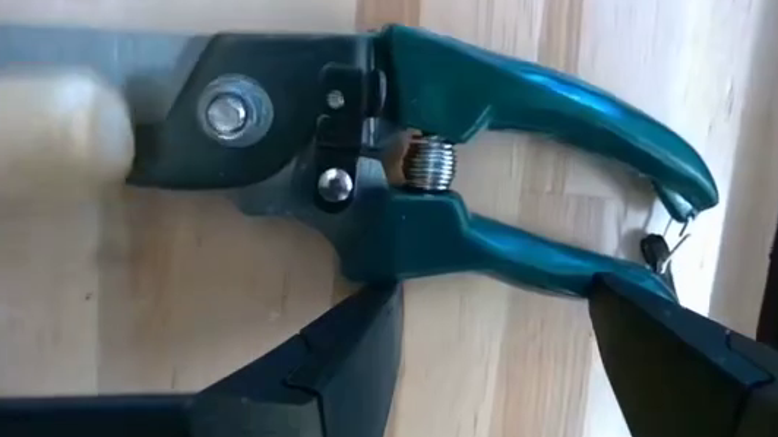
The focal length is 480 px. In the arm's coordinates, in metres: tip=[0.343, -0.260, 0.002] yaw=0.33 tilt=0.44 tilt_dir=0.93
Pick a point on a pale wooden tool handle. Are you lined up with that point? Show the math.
Pale wooden tool handle: pixel (57, 117)
Spot straight below the gripper: (507, 287)
Offset right in the picture: about -0.081 m
Offset up in the picture: about 0.035 m
Picture right, in the arm's axes = (cos(yaw), sin(yaw)) = (cos(0.33), sin(0.33)) = (0.946, 0.324)
Picture up, in the arm's axes = (-sin(yaw), cos(yaw)) = (-0.324, 0.946)
Move = offset right * picture right + offset up * picture up = -0.081 * (0.946, 0.324) + 0.035 * (-0.324, 0.946) = (-0.088, 0.007) m
Target = tip + move = (0.343, -0.260) + (-0.088, 0.007) = (0.255, -0.253) m
Length of the move = sqrt((-0.088)^2 + 0.007^2) = 0.088 m
Lined up (within 0.02 m)? 0.088 >= 0.02, so no
